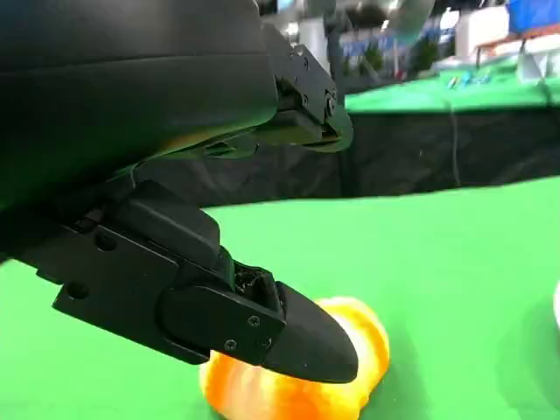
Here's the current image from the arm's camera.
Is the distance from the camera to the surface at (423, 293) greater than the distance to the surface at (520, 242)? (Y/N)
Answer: N
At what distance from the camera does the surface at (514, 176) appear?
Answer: approximately 73.8 cm
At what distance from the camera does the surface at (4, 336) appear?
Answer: approximately 31.3 cm
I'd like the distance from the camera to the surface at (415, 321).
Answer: approximately 23.7 cm
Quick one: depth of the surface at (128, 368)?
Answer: approximately 24.2 cm
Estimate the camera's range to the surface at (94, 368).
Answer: approximately 24.9 cm
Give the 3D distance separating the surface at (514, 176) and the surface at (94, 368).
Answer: approximately 82.6 cm
